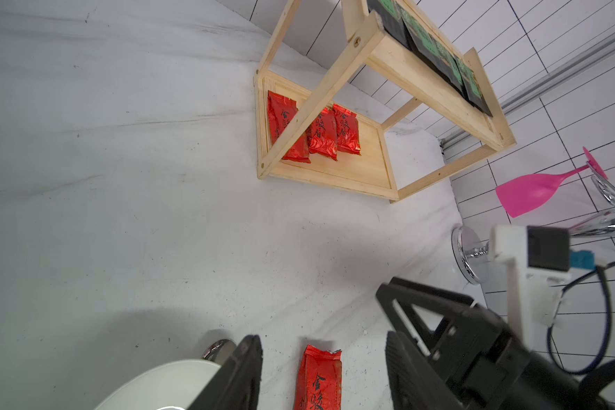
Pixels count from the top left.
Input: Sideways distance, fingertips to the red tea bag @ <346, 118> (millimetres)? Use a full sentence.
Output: For the fingers to line up with the red tea bag @ <346, 118>, the hand should shift 55 millimeters right.
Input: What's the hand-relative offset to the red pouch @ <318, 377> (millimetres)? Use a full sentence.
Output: The fingertips will meet the red pouch @ <318, 377> after a gripper-frame move of 2 millimeters right, 193 millimeters down and 96 millimeters forward.
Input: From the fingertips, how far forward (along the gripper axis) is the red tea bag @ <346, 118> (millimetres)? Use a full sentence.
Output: Along the tool axis, the red tea bag @ <346, 118> sits beyond the tool tip by 396 millimeters.
